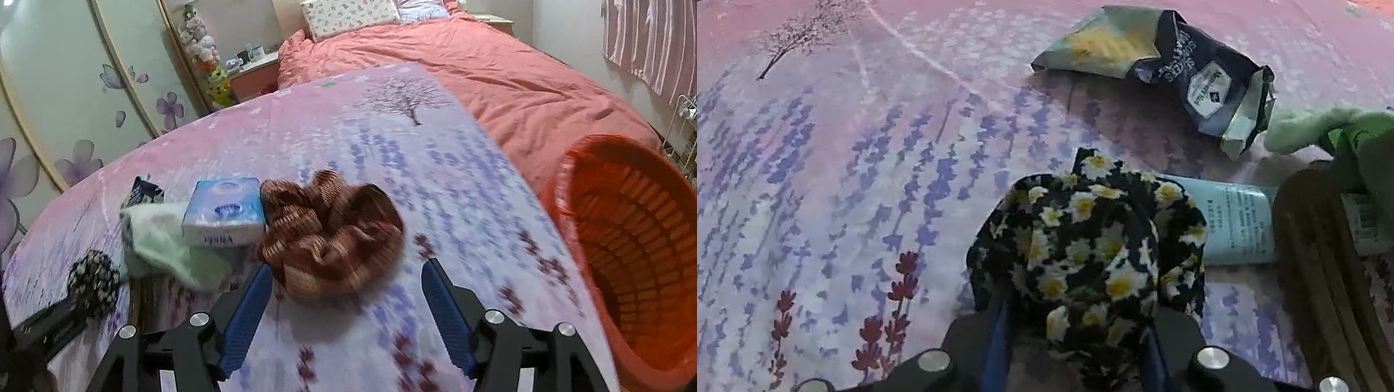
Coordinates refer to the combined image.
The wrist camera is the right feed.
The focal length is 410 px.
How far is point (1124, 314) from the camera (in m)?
0.088
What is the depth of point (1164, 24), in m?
0.177
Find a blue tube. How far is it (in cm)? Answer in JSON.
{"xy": [1236, 219], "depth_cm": 14.0}
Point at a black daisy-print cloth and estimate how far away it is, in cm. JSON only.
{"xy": [1090, 245], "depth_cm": 9.4}
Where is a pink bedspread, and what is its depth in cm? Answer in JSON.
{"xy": [810, 152], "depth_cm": 16.6}
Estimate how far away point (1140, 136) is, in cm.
17.8
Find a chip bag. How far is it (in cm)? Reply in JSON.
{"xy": [1183, 66], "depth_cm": 16.9}
